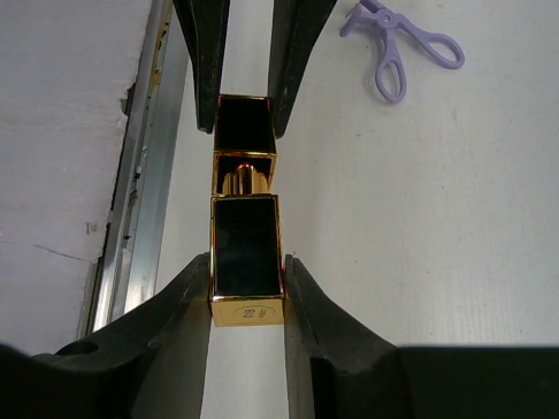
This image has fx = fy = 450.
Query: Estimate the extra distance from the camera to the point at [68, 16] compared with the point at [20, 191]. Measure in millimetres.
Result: 47 millimetres
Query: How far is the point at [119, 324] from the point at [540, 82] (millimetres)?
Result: 389 millimetres
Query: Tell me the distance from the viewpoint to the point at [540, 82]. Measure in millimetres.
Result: 366 millimetres
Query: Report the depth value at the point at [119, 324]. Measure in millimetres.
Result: 89 millimetres
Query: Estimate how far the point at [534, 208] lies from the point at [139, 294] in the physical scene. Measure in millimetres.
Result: 287 millimetres
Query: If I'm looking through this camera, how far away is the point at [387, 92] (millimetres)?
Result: 343 millimetres
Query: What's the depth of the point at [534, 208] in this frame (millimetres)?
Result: 332 millimetres
